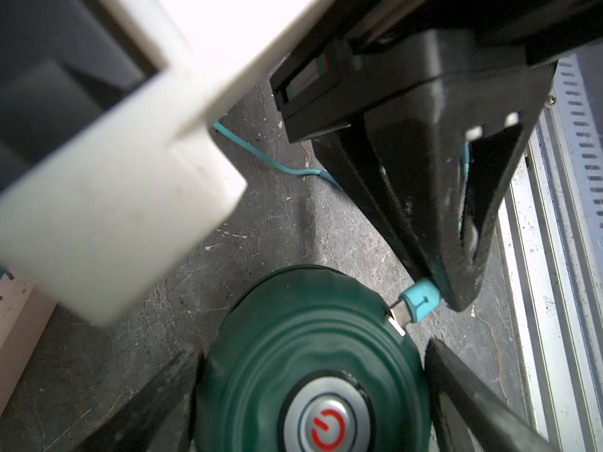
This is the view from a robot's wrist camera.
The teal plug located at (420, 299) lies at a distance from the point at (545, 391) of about twenty centimetres.
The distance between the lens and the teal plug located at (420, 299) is nine centimetres.
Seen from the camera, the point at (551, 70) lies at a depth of seven centimetres.
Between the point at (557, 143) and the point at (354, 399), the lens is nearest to the point at (354, 399).
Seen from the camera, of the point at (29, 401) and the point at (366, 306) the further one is the point at (29, 401).
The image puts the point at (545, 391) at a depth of nineteen centimetres.
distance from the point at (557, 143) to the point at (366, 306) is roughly twenty-nine centimetres
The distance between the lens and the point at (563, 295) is twenty-one centimetres.
